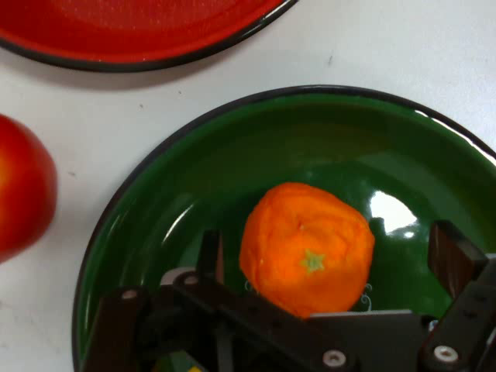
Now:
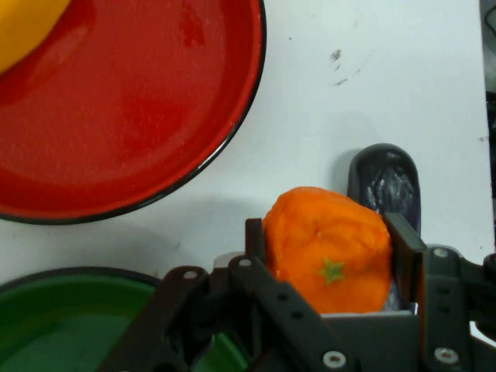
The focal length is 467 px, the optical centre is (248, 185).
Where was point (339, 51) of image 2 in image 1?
out of view
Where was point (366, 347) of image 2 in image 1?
on the gripper
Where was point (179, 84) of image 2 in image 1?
out of view
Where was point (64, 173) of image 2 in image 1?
[169, 16]
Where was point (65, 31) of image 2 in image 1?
out of view
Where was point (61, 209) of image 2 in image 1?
[191, 43]
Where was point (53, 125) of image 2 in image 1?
out of view
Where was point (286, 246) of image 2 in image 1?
moved
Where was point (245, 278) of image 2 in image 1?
on the gripper
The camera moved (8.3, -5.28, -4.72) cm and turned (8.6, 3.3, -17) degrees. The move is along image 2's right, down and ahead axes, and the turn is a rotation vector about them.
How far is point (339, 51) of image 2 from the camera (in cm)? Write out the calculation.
Match in image 1: out of view, so can't triangulate
Estimated depth ≈ 33.5 cm
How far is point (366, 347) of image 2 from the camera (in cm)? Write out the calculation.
Match in image 1: it moves with the camera, so can't triangulate
Estimated depth ≈ 10.4 cm
